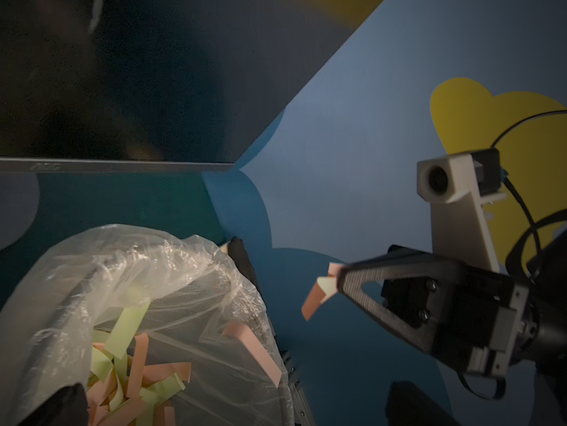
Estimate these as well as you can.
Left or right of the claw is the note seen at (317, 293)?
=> right
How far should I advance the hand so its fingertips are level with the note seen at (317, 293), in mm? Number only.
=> 110
